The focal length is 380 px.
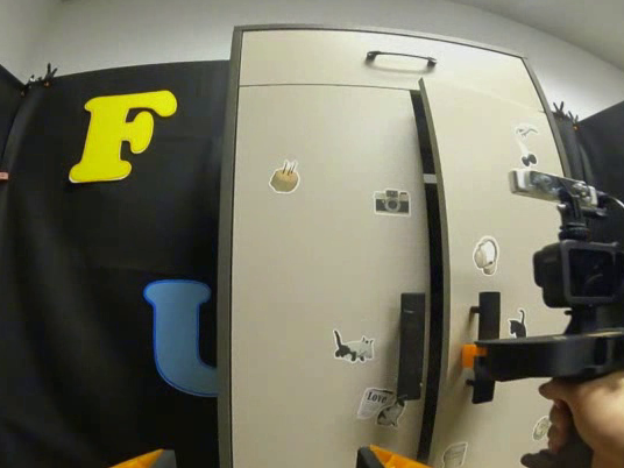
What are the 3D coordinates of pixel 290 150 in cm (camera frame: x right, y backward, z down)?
(-2.7, -49.0, -12.8)

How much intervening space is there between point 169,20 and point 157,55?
24.7 centimetres

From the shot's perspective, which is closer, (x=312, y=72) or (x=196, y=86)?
(x=312, y=72)

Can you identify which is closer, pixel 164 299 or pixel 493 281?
pixel 493 281

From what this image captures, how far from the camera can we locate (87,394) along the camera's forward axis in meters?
0.71

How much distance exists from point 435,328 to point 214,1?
5.083 ft

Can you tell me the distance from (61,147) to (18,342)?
0.61m

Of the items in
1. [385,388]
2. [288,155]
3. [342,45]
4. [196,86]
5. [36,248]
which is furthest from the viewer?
[196,86]

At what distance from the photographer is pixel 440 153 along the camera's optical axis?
467 millimetres

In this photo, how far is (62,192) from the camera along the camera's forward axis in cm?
80.2

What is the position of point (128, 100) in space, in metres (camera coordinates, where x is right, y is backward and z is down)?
(-0.495, -0.899, -0.445)

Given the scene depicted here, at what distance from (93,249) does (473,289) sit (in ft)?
2.65

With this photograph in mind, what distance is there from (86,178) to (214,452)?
0.85m

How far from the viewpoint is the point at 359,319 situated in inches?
17.60

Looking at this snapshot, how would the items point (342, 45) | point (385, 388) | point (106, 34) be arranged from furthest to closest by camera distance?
point (106, 34), point (342, 45), point (385, 388)

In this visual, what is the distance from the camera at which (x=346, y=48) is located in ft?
1.79

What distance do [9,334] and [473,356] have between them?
1004 mm

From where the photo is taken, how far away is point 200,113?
0.93 meters

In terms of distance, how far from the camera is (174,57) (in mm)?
1113

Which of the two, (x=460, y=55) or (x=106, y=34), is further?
(x=106, y=34)

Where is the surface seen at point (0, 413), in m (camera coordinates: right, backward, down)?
(-0.807, -0.606, 0.510)

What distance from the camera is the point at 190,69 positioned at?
0.98 m

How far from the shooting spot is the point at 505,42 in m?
1.44
